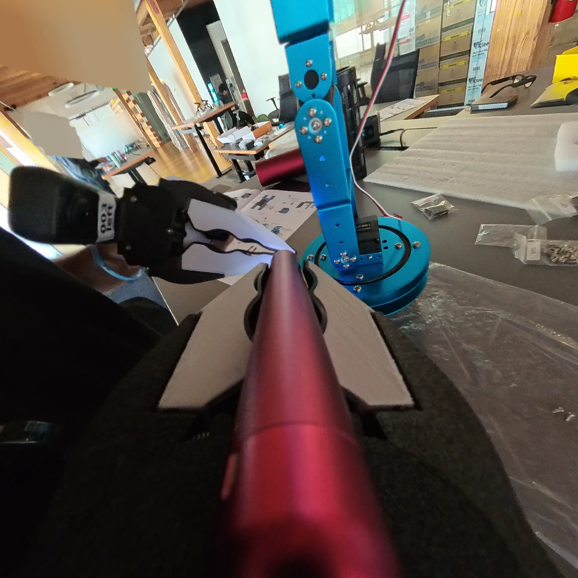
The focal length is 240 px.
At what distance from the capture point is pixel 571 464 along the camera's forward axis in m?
0.15

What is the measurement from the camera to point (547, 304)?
0.710 ft

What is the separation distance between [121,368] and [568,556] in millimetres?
345

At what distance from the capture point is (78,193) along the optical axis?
0.16 metres

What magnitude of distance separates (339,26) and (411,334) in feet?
18.48

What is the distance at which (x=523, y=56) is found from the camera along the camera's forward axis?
1686 millimetres

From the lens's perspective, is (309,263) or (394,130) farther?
(394,130)

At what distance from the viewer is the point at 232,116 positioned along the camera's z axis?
4173 mm

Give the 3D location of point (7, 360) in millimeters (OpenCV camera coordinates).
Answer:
(-207, 52, 178)

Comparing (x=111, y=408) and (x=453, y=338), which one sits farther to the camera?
(x=453, y=338)

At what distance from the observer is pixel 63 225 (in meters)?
0.15

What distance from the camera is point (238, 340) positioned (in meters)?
0.08

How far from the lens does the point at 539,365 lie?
18.9 cm

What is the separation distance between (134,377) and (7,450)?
17.8cm

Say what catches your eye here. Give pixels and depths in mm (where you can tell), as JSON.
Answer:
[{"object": "printed paper sheet", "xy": [275, 206], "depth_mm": 543}, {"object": "red cylinder", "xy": [278, 170], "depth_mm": 604}, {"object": "white foam sheet", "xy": [469, 162], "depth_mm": 407}, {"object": "red electric screwdriver", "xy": [281, 375], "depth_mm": 54}, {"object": "clear plastic sheet", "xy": [500, 344]}]

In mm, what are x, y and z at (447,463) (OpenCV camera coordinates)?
(34, 37, 52)

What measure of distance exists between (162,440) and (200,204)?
0.637 ft

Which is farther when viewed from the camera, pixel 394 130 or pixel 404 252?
pixel 394 130
